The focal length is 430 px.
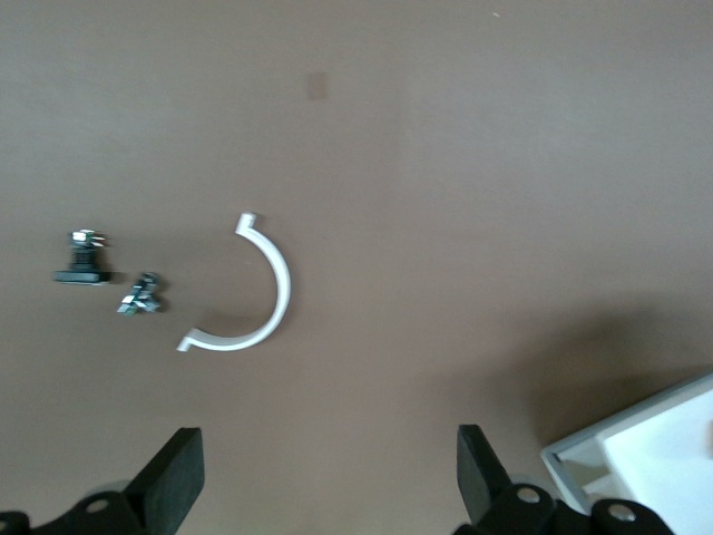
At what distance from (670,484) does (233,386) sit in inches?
19.22

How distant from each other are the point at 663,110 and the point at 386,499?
2.041 ft

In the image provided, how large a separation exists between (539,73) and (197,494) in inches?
20.95

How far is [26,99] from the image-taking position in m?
0.488

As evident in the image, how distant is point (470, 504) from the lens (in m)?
0.133

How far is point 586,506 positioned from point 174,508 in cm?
53.3

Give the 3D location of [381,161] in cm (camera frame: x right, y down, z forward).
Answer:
(2.6, -13.2, 51.3)

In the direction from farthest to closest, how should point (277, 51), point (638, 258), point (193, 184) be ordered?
point (638, 258) > point (193, 184) > point (277, 51)

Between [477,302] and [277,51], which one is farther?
[477,302]

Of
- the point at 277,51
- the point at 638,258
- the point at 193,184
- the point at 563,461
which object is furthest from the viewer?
the point at 563,461

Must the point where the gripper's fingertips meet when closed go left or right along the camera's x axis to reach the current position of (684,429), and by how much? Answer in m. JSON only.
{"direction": "right", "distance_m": 0.297}

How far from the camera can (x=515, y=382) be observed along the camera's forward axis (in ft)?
1.914

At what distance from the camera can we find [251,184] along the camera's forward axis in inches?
20.31

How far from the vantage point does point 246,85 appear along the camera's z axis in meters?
0.490

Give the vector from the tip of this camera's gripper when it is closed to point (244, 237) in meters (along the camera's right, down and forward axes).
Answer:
(-0.132, -0.104, 0.366)

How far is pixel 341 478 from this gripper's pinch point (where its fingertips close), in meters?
0.503

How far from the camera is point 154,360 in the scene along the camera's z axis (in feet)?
1.849

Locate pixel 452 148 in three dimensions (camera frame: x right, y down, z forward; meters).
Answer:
(0.110, -0.147, 0.512)

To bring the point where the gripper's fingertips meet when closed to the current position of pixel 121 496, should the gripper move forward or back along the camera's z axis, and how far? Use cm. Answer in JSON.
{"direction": "back", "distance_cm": 5.8}

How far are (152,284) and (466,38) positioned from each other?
18.58 inches

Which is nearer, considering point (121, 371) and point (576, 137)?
point (576, 137)

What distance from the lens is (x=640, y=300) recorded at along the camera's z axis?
0.560 meters

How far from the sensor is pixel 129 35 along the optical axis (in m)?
0.476

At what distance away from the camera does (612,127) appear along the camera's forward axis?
51.0 cm

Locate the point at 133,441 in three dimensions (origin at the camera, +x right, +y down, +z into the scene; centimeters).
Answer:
(-31.2, 23.3, 59.0)

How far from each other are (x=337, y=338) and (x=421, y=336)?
0.363 ft

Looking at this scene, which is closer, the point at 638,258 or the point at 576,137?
the point at 576,137
